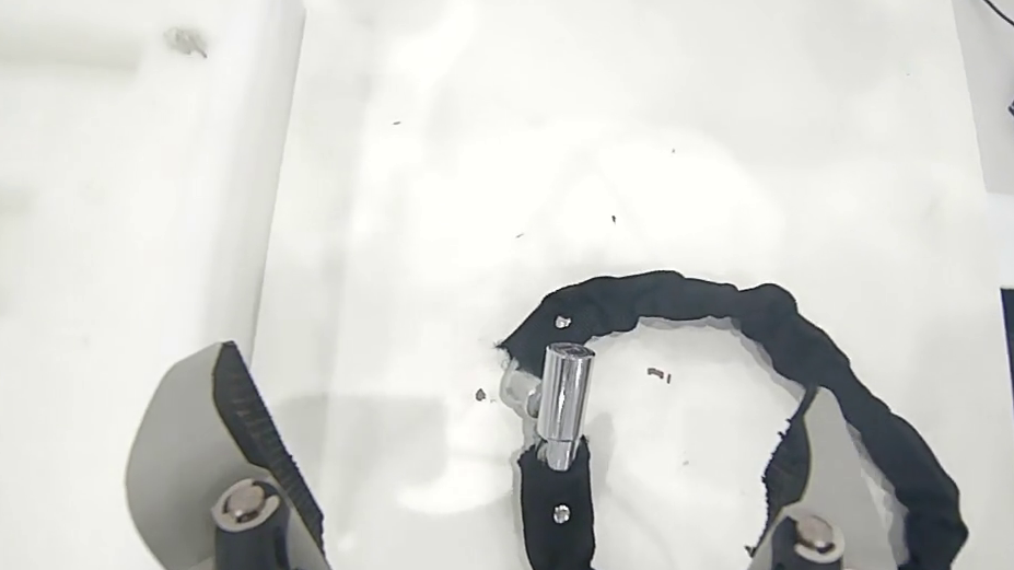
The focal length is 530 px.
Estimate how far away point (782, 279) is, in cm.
26.3
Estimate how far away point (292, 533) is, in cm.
8.4
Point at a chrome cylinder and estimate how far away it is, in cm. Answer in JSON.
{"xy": [566, 360], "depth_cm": 19.5}
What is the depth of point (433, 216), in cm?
24.1
